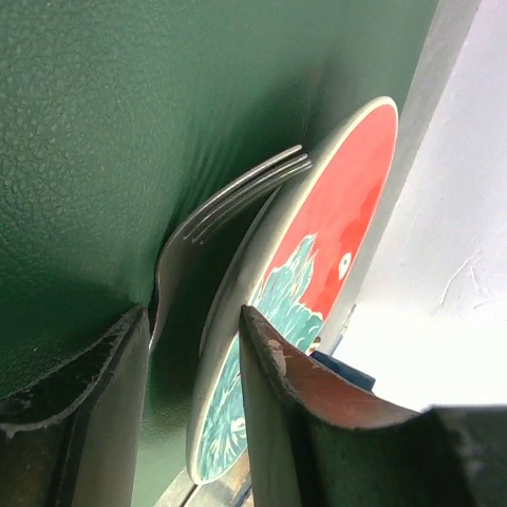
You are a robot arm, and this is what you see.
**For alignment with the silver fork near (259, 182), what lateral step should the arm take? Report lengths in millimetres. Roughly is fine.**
Right: 23 mm.

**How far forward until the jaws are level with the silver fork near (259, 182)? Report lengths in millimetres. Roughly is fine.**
34 mm.

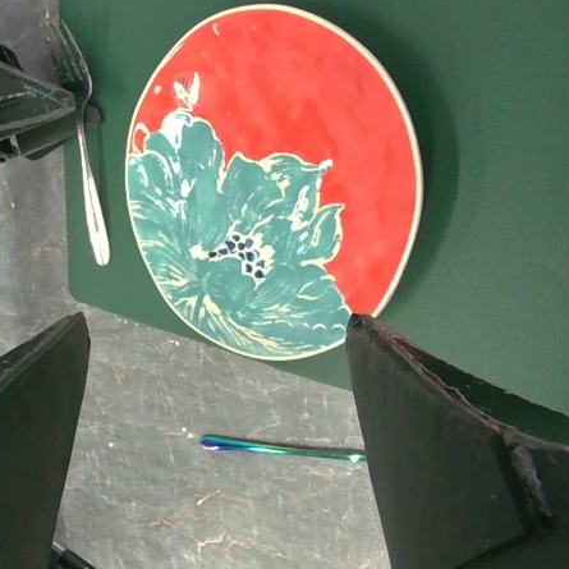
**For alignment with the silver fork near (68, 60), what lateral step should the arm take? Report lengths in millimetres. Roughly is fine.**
Left: 129 mm.

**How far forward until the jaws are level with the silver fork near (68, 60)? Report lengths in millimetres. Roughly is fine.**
346 mm.

